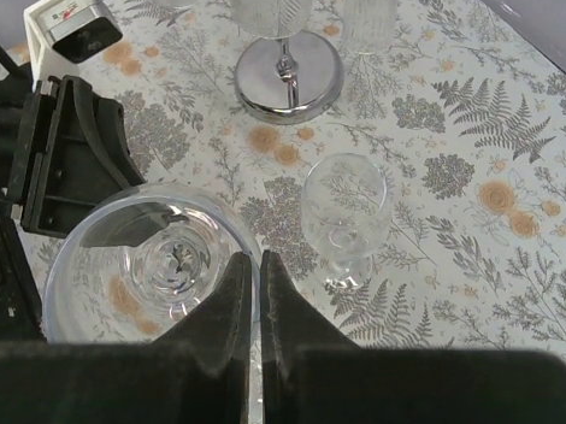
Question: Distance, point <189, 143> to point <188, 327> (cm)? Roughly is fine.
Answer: 56 cm

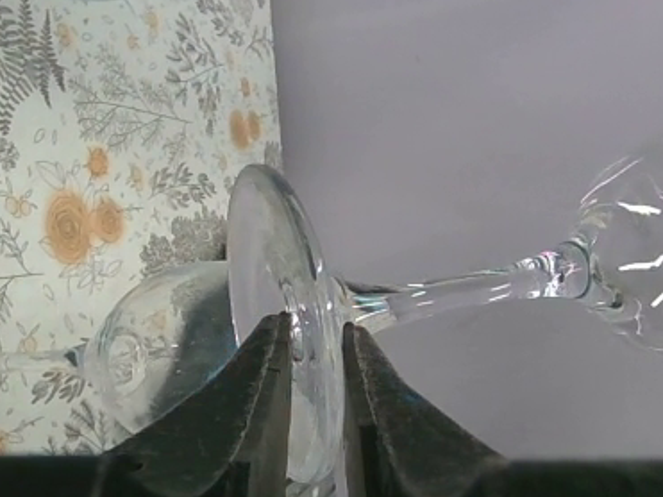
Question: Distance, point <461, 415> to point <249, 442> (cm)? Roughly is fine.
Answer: 72 cm

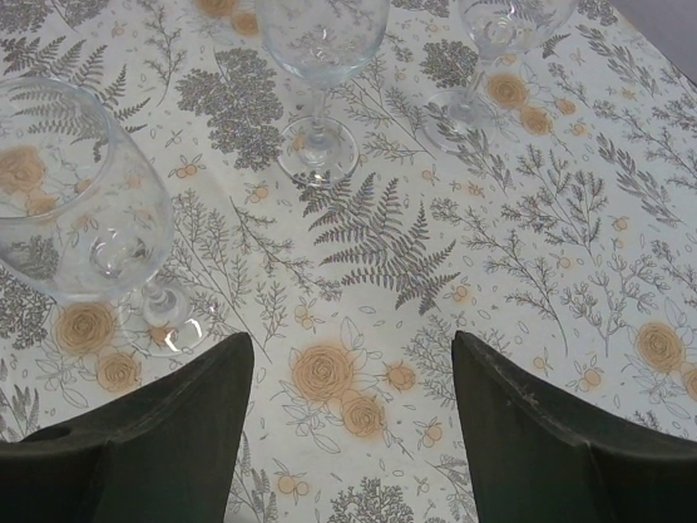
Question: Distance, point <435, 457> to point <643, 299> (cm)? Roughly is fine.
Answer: 22 cm

